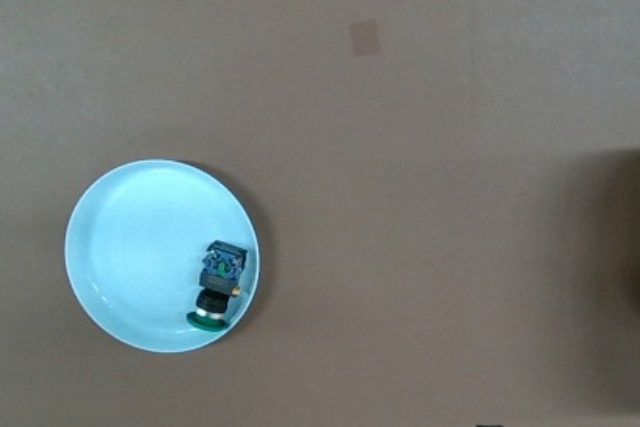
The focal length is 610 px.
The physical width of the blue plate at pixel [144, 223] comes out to 18.2 centimetres.
